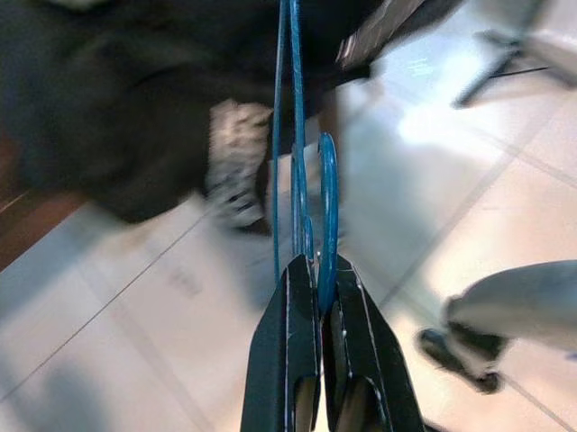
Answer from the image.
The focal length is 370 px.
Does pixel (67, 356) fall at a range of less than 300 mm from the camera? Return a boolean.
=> false
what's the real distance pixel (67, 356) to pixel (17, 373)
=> 119 mm
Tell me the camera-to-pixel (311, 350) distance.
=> 69 mm
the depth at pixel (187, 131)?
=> 354 mm
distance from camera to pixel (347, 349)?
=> 70 mm
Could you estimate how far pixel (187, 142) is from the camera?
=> 359 mm
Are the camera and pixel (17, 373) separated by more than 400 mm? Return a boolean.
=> true
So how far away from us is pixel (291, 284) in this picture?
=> 85 mm
